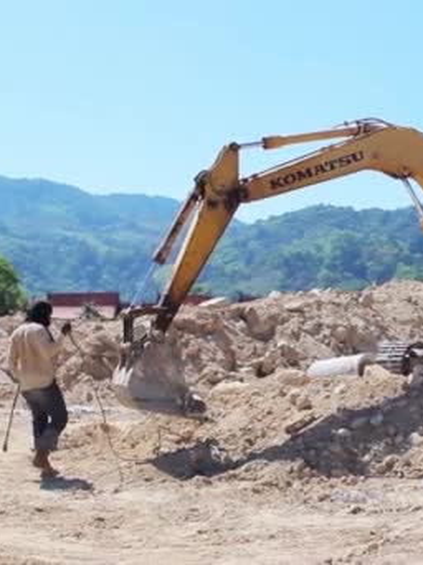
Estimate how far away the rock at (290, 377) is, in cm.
1203.9
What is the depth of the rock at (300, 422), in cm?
1039.8
